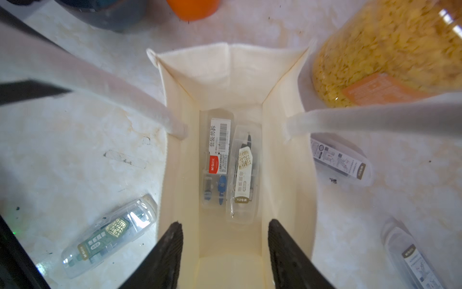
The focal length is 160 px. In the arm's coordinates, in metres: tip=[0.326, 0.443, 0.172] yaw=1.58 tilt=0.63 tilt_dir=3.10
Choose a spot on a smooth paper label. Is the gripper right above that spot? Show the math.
Smooth paper label: pixel (246, 159)
Spot straight below the gripper: (222, 194)
Gap right in the image: about 0.036 m
Gap up in the image: about 0.051 m
Image right, in the arm's axes = (cos(yaw), sin(yaw)) = (cos(1.58), sin(1.58)) = (-0.009, 1.000)
Image up, in the arm's axes = (-sin(yaw), cos(yaw)) = (-1.000, -0.009)
Move = gap right * image right + gap up * image up = 0.036 * (-0.009, 1.000) + 0.051 * (-1.000, -0.009) = (-0.051, 0.036) m
New position = tip + move = (0.326, 0.443) + (-0.051, 0.036) = (0.275, 0.479) m
Distance to move = sqrt((-0.051)^2 + 0.036^2) = 0.062 m
Lined up (within 0.02 m)? 0.062 >= 0.02, so no
